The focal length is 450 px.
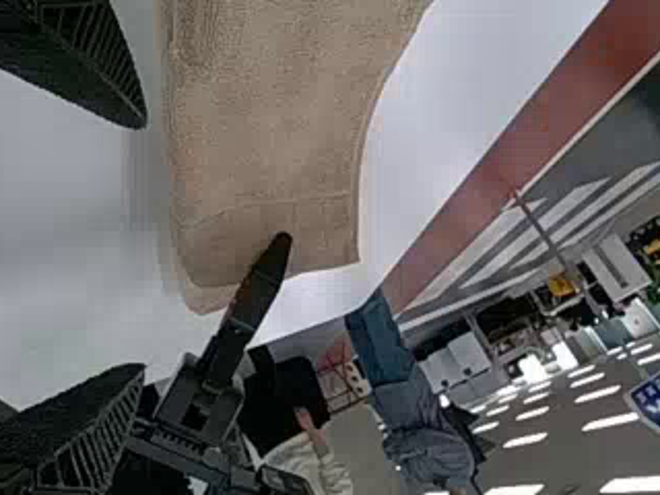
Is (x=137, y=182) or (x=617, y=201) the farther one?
(x=617, y=201)

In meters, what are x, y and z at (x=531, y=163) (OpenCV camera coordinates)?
(1.405, -0.585, 3.122)

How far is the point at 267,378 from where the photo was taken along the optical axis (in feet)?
9.930

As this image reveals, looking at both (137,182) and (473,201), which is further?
(473,201)

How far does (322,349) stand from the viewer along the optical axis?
571.7 centimetres

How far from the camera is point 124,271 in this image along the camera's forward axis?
441 mm

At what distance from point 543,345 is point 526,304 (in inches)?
41.99

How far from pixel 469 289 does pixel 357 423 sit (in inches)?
101.56

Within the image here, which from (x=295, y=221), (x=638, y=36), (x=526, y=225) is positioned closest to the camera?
(x=295, y=221)

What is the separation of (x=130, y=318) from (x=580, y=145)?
3517 millimetres

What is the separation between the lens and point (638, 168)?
15.417 feet

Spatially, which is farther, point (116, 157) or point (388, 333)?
point (388, 333)

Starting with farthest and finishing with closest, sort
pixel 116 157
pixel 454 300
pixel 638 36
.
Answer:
pixel 454 300, pixel 638 36, pixel 116 157

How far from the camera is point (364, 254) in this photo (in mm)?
677

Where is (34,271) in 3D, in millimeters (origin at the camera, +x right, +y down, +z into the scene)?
(-255, 20, 379)

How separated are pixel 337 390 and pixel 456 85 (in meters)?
6.595

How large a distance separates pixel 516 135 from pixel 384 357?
4.915 feet

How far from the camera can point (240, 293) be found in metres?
0.354

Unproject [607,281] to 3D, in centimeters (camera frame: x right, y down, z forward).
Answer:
(421.2, 51.8, 677.7)

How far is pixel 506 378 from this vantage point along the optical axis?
349.88 inches

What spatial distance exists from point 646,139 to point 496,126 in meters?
4.327

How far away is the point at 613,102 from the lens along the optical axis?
9.210 feet

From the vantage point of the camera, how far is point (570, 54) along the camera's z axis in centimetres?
207.8
